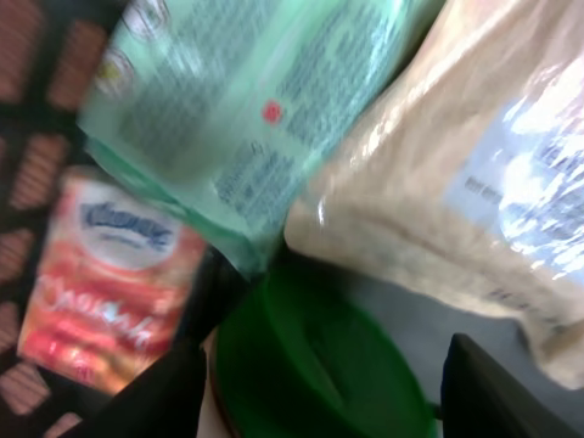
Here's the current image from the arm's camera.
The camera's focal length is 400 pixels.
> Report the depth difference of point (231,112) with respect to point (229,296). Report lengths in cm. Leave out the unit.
-3.0
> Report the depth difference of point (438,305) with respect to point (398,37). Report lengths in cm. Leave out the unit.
3.3
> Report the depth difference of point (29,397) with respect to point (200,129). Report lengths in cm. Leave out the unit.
3.4
